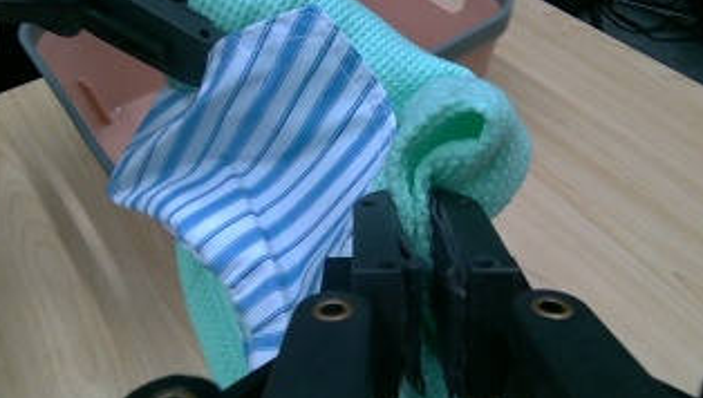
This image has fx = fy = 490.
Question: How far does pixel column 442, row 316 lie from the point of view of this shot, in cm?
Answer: 8.5cm.

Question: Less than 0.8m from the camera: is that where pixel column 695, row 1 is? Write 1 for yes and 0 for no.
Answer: 0

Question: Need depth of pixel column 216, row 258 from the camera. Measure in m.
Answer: 0.126m.

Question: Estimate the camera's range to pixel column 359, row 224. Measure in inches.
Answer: 3.5in.

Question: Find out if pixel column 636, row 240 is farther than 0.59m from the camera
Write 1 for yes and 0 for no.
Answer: 0

